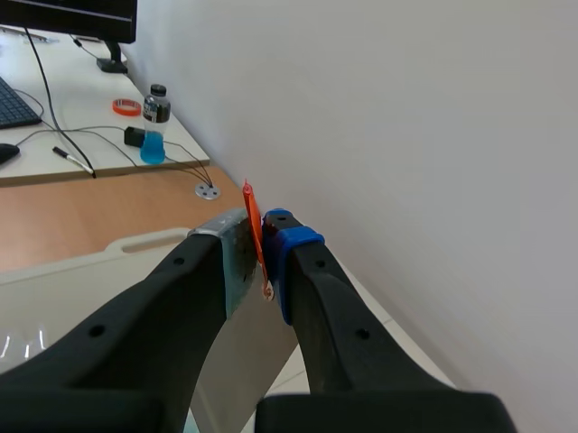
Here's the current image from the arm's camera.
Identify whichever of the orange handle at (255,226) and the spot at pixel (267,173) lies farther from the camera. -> the spot at pixel (267,173)
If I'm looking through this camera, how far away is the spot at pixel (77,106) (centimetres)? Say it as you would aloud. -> one hundred ten centimetres
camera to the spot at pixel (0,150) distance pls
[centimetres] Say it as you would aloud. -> eighty-two centimetres
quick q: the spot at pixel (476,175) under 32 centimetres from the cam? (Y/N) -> N
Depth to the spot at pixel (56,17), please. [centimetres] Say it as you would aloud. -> one hundred eight centimetres
